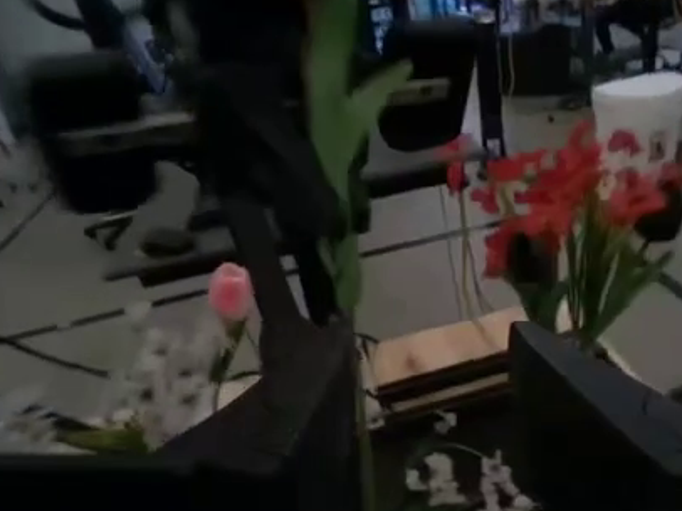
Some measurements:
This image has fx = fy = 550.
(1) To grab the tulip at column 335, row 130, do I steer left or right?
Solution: Left.
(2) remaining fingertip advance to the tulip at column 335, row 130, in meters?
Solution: ~0.110 m.
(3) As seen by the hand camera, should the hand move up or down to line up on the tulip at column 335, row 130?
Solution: Up.
